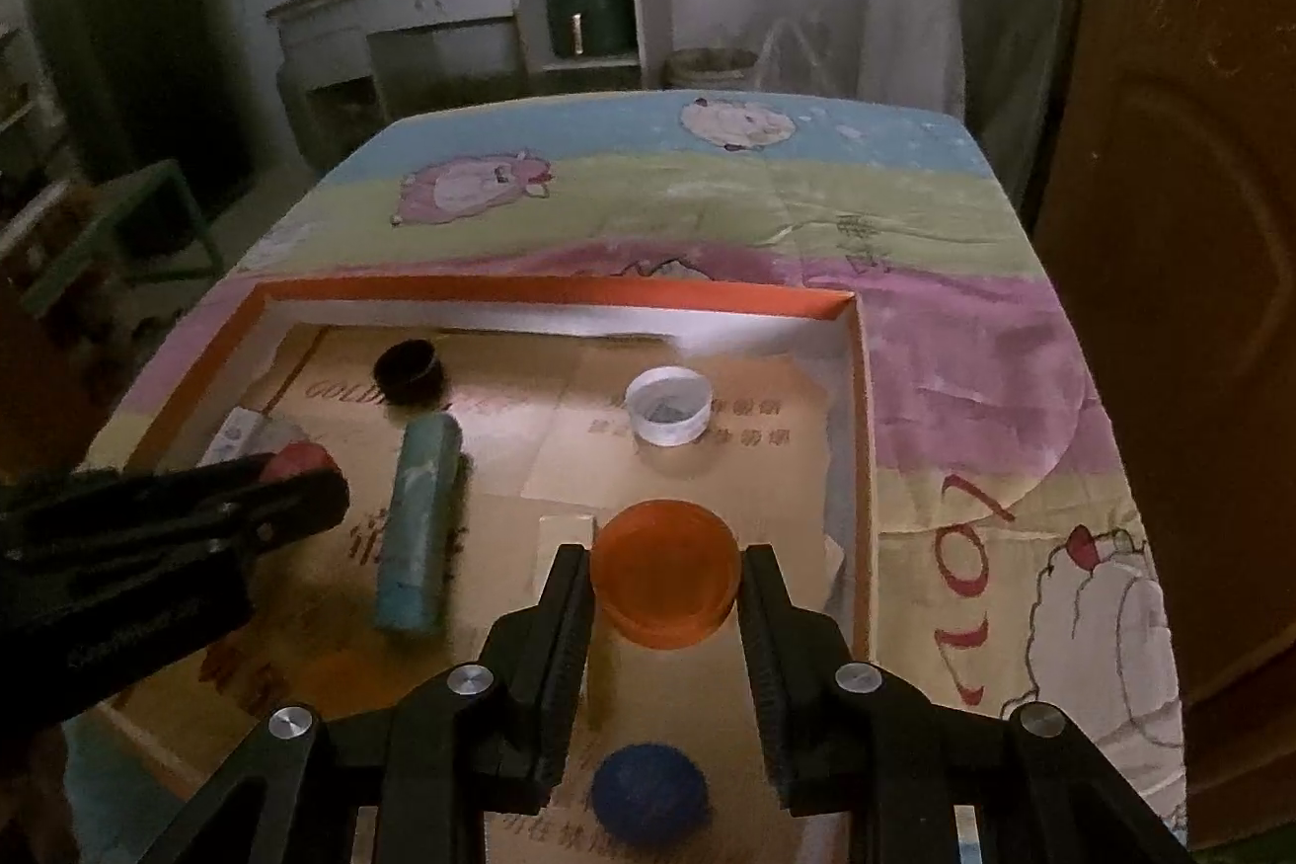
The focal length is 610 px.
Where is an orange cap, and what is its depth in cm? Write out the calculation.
Position in the image: (661, 564)
Opposite edges: (664, 500), (664, 649)
Size in pixels = 649 - 500 = 149 px
Actual size: about 3.1 cm
Depth = focal length * actual size / size in pixels = 610 * 3.1 / 149 = 12.7 cm
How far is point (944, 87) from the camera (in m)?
1.072
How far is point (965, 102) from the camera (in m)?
1.206
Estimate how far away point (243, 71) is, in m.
1.889
